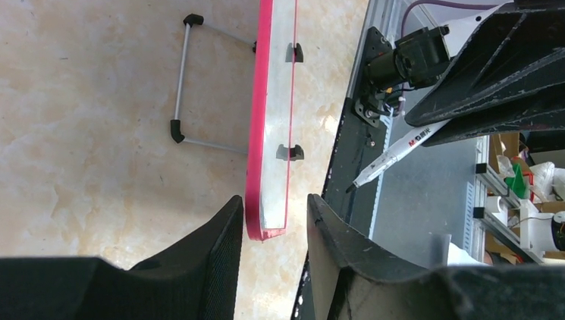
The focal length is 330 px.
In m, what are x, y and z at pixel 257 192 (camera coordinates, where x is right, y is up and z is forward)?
(-0.011, -0.014, 0.139)

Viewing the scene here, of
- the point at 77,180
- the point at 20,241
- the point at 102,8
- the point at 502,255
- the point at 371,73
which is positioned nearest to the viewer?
the point at 20,241

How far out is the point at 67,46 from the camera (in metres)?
0.301

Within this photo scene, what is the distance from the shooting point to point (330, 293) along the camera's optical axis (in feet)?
0.260

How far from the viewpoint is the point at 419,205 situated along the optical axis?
668mm

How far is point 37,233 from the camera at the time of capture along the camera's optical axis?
26.9 centimetres

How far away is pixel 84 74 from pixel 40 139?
7.4 centimetres

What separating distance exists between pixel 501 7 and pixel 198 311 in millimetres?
225

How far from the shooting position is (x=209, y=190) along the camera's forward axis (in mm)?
377

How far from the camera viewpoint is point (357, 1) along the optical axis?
24.84 inches

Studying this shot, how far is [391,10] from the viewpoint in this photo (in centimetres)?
70.7

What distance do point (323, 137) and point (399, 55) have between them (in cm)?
18.3

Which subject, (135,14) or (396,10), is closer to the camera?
(135,14)

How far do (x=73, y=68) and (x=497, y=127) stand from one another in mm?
344

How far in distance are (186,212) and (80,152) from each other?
0.120 metres

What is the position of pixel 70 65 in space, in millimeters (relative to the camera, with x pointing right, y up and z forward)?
(-200, 89, 301)

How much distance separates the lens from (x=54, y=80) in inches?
11.45

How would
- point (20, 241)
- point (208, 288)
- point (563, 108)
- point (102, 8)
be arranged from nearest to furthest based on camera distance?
point (208, 288) < point (563, 108) < point (20, 241) < point (102, 8)

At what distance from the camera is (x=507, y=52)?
0.178m

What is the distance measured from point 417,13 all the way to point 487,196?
1.732 feet

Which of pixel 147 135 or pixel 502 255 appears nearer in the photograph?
pixel 147 135

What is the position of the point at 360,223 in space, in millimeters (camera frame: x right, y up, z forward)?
(128, -104, 541)
